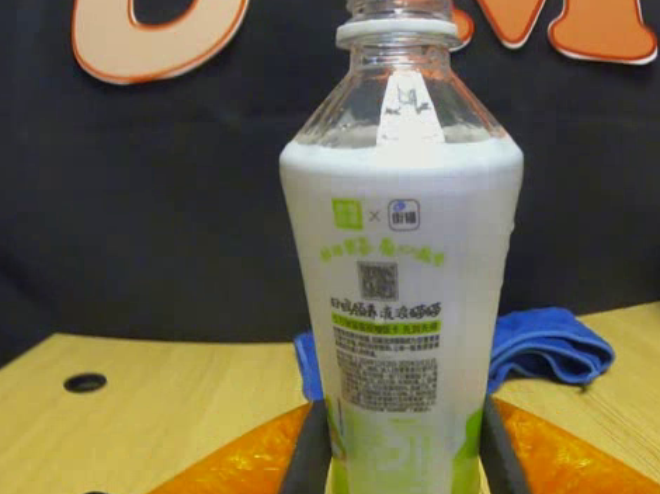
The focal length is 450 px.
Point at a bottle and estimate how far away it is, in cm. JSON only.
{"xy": [402, 160], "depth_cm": 8.7}
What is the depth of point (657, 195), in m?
0.525
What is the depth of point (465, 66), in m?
0.459
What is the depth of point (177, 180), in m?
0.466
